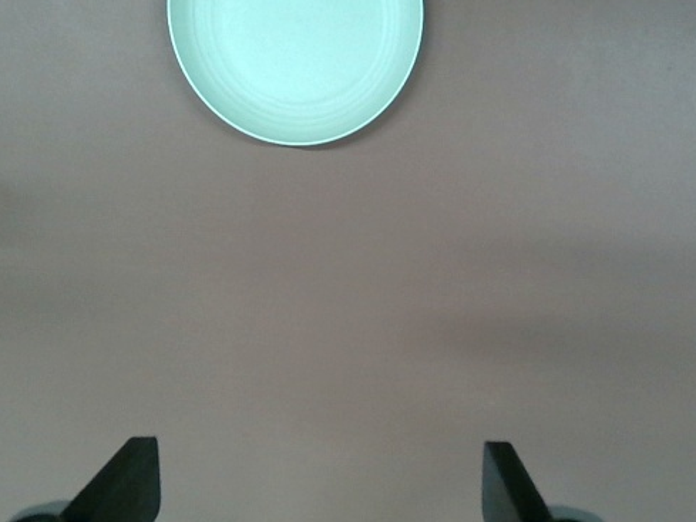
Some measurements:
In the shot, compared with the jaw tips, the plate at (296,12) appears higher.
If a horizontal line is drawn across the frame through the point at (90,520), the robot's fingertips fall above it.
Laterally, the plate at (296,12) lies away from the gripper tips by 5 centimeters to the left.
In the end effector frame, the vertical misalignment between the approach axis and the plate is 24 centimeters up.
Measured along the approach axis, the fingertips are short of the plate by 37 centimeters.
